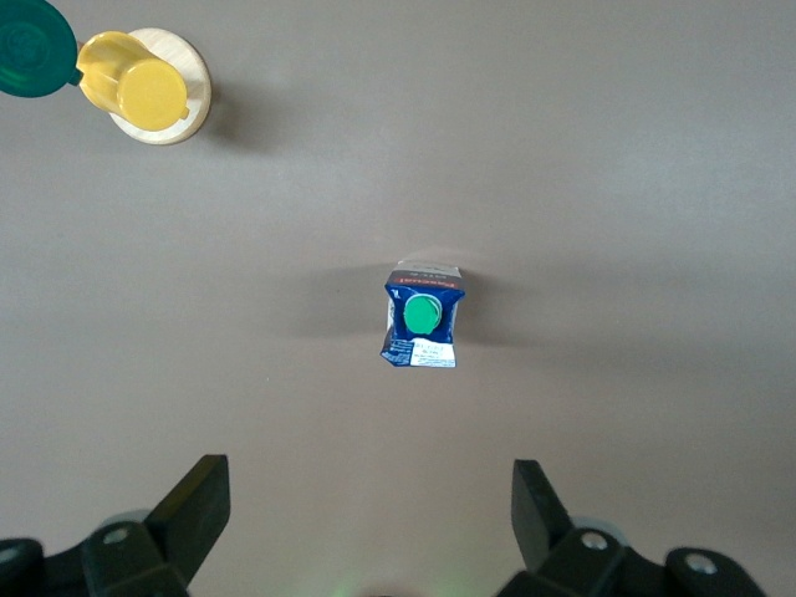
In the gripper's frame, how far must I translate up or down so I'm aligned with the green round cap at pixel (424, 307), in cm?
3.7 cm up.

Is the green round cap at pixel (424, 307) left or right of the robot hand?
Right.

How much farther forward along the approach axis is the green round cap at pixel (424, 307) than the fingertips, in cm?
24.7 cm.

